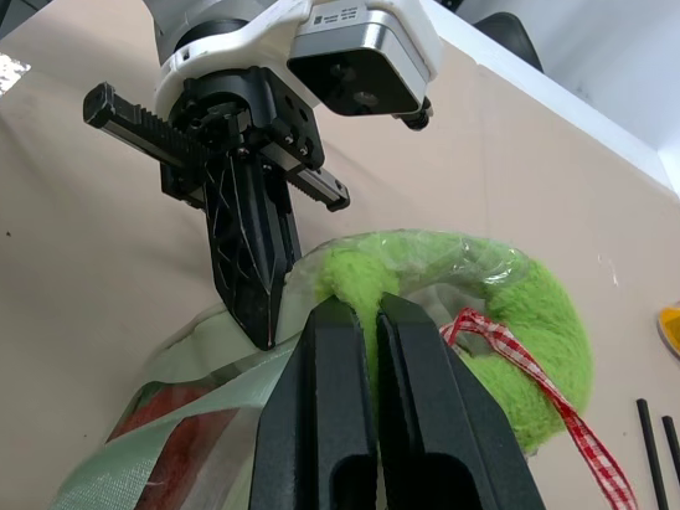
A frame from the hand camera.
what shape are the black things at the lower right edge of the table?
They're thin, straight rods.
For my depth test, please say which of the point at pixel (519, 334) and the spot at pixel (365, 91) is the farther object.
spot at pixel (365, 91)
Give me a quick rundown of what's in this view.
A wrist camera looks down at a pale tabletop where black gripper jaws are closed on fuzzy green material with clear plastic around it. A red-and-white checkered ribbon hangs off to the right, and a second robot arm with a black gripper and a silver camera module reaches in from the top. Part of a yellow-orange object and two thin black rods show at the right edge.
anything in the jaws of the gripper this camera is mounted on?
Yes, it's pinching some fuzzy bright green material.
